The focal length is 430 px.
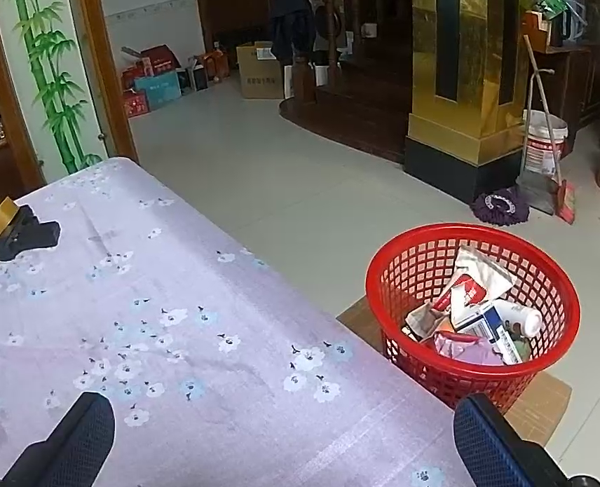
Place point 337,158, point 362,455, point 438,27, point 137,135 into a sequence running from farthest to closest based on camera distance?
point 137,135, point 337,158, point 438,27, point 362,455

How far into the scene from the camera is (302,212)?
2021 millimetres

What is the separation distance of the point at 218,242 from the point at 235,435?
25.8 centimetres

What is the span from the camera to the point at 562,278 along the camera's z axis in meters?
0.366

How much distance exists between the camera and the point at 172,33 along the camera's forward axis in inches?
160.47

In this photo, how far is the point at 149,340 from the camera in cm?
38.5

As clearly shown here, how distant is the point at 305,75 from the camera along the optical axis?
3134mm

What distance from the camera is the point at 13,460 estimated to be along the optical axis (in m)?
0.274

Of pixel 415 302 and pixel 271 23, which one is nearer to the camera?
pixel 415 302

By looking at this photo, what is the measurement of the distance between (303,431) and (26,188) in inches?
36.43

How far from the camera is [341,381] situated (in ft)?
1.059

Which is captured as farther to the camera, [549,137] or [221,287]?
[549,137]

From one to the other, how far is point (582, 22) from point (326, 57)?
1.922 m

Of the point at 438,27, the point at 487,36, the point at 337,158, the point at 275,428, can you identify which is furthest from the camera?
the point at 337,158

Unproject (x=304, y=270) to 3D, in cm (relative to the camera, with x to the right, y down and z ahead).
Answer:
(1.8, 10.3, 166.7)

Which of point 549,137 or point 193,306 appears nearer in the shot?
point 193,306

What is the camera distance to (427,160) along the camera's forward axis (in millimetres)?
2099

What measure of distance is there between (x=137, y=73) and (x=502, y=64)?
3449 millimetres

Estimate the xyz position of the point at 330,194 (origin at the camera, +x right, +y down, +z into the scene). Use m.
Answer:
(0.152, -0.245, 2.137)

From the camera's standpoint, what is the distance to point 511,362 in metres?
0.356

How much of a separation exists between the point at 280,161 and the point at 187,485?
234.9 cm

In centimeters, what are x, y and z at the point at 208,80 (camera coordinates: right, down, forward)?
(-94.1, -171.6, 422.9)

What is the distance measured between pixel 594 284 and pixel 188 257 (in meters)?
1.632
